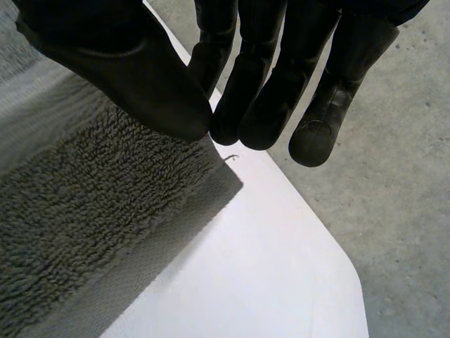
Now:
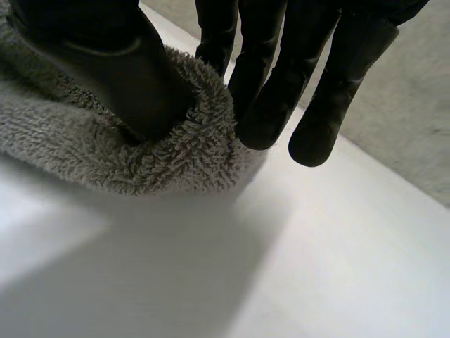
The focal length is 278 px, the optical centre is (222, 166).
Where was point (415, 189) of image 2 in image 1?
[294, 194]
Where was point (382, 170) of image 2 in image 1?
[265, 166]
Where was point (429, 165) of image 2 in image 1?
[315, 171]
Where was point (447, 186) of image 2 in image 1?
[325, 197]
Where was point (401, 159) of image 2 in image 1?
[291, 158]
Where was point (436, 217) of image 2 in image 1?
[290, 233]
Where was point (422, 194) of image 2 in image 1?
[298, 201]
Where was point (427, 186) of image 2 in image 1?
[308, 192]
